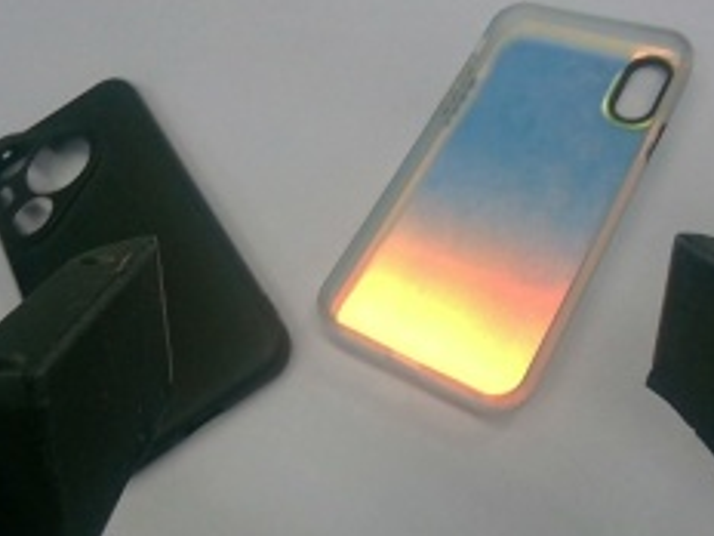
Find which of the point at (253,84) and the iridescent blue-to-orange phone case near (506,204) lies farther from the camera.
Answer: The point at (253,84), by depth.
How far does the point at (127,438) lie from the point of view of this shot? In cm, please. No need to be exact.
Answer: I'd say 9cm.
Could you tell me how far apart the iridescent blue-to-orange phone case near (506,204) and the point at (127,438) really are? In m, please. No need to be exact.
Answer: They're about 0.17m apart.
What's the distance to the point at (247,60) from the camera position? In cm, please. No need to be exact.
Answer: It's about 29cm away.
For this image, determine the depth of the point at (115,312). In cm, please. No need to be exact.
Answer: About 8cm.
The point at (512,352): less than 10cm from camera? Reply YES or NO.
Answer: NO
